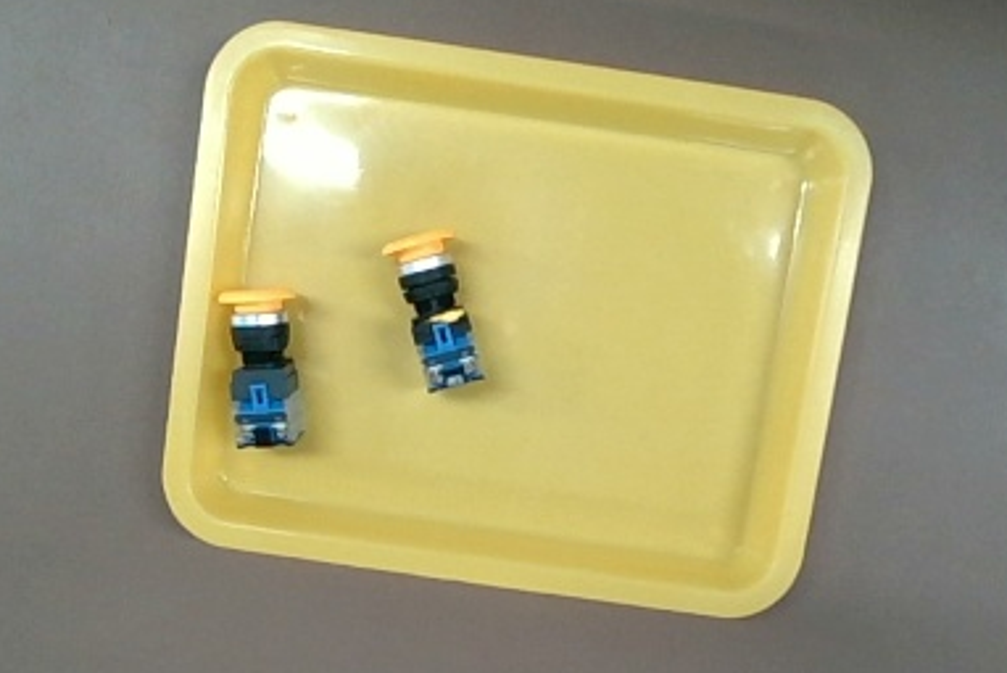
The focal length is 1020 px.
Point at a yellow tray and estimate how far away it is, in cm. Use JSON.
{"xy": [657, 230], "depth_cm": 53.7}
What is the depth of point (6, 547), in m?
0.559
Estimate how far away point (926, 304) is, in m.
0.540
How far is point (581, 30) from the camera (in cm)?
52.6
